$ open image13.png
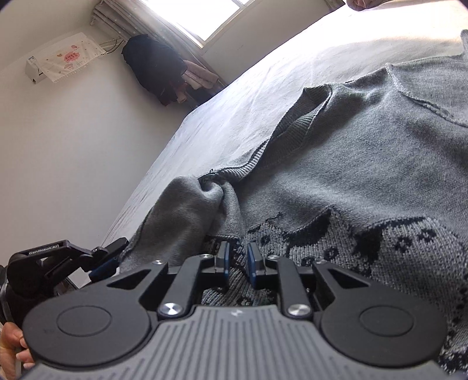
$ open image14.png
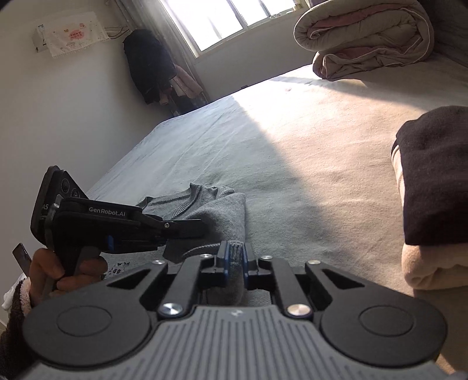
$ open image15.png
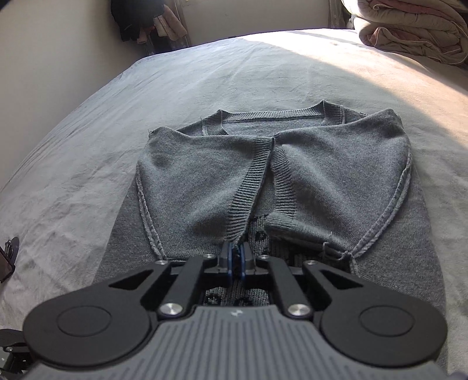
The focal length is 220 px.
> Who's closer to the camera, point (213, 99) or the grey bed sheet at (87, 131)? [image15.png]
Point (213, 99).
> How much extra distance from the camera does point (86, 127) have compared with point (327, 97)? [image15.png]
~24.2cm.
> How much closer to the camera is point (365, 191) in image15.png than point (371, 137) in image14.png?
9.8cm.
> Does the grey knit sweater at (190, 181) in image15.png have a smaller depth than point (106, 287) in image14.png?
No.
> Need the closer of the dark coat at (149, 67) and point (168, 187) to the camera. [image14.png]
Point (168, 187).
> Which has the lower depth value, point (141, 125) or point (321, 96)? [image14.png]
Point (321, 96).
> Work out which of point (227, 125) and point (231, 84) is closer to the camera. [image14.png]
Point (227, 125).
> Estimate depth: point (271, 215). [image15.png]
~16.6cm.
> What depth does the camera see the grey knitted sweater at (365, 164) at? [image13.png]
~14.3cm.
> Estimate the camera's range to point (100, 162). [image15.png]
~34.2cm.
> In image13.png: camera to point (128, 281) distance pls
~7.1cm.
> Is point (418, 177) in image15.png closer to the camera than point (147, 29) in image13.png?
Yes.
